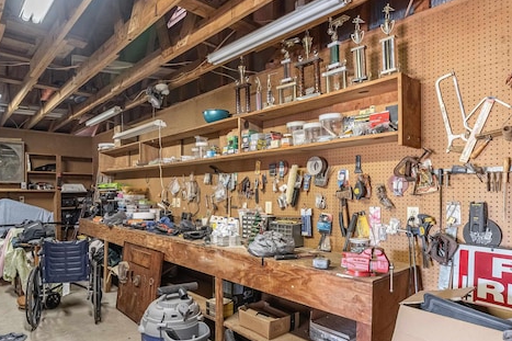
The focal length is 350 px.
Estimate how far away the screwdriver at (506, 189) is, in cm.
165.9
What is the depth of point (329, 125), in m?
2.25
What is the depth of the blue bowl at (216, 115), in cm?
304.3
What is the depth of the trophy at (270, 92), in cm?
267.0
